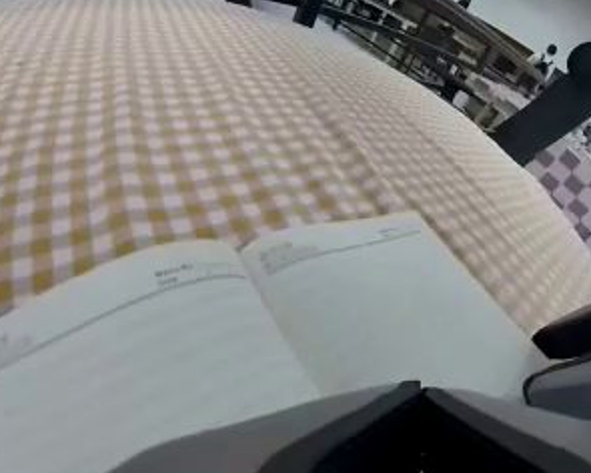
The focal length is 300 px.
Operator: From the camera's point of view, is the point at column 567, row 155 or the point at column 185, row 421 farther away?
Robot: the point at column 567, row 155
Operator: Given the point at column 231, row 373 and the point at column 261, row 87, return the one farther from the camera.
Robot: the point at column 261, row 87
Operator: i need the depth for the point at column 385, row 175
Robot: 27.3 cm
